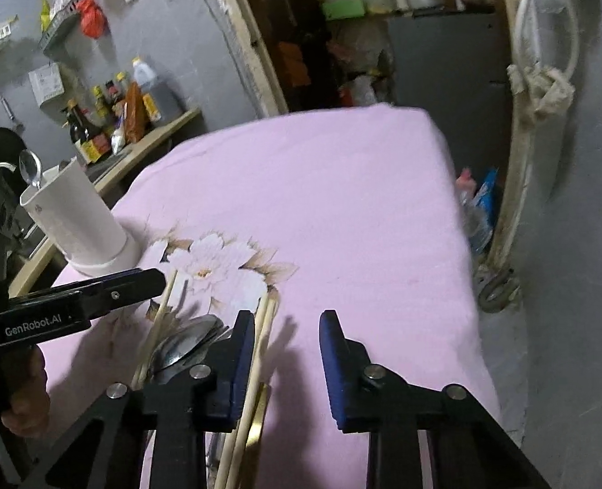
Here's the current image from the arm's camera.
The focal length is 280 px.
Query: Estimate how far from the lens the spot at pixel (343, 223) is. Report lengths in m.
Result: 0.216 metres
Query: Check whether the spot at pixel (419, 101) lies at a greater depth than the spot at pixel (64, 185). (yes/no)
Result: yes
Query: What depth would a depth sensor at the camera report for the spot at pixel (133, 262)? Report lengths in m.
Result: 0.258 metres
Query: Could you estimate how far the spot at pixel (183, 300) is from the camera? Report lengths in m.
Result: 0.196 metres
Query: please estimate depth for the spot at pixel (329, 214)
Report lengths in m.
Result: 0.227 metres
